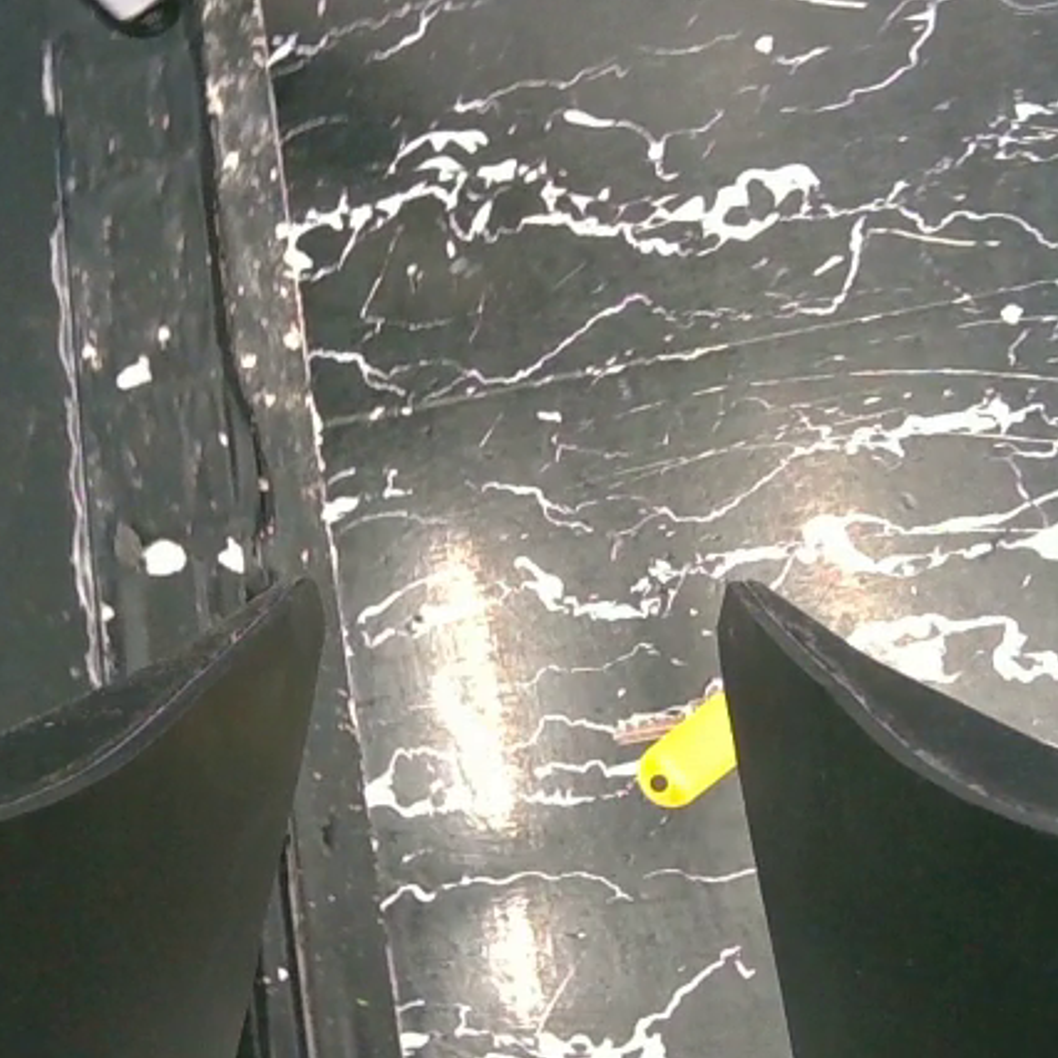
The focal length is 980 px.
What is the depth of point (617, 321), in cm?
36.2
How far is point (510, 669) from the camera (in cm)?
35.0
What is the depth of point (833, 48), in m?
0.363
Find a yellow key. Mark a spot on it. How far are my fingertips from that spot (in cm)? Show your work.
Where the fingertips would meet: at (518, 606), depth ≈ 14.9 cm
Yellow key: at (694, 753), depth ≈ 33.3 cm
Forward = object depth - fingertip depth = 33.3 - 14.9 = 18.4 cm
Right of the fingertips ≈ 5.8 cm
Down from the fingertips ≈ 7.5 cm
Total distance = √(forward² + right² + down²) = √(18.4² + 5.8² + 7.5²) = 20.7 cm
